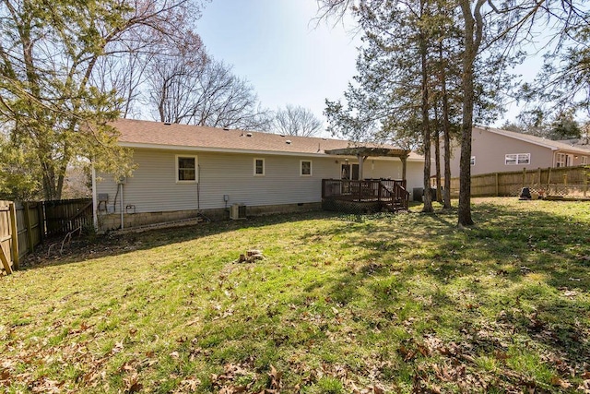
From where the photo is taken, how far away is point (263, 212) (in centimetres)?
1333

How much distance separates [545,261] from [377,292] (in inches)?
126

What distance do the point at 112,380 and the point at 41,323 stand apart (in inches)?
81.7

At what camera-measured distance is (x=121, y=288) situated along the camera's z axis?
5062 millimetres

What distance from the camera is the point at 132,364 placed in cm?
296

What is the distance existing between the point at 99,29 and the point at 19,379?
6.33 metres

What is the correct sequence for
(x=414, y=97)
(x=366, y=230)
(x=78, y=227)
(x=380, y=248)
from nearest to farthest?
(x=380, y=248) → (x=366, y=230) → (x=78, y=227) → (x=414, y=97)

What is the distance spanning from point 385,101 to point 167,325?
465 inches

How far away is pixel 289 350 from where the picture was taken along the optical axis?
299cm

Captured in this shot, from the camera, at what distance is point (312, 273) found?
5.01 metres

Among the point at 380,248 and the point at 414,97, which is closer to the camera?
the point at 380,248

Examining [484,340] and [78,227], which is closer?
[484,340]

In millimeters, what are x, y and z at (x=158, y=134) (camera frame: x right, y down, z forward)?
(-5282, -2419, 11469)

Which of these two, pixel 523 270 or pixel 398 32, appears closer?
pixel 523 270

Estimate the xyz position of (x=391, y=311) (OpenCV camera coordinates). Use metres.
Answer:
(1.16, 1.38, 3.59)

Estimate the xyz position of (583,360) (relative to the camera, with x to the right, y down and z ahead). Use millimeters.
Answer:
(2467, 1397, 2545)

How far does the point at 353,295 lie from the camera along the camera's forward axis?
4.05 metres

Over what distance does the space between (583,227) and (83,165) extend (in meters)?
12.6

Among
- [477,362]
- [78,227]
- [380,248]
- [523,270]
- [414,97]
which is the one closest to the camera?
[477,362]

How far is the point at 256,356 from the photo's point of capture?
2.93 metres

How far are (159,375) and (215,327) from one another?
81 cm

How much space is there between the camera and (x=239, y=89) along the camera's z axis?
27672 millimetres

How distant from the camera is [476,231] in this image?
7719mm
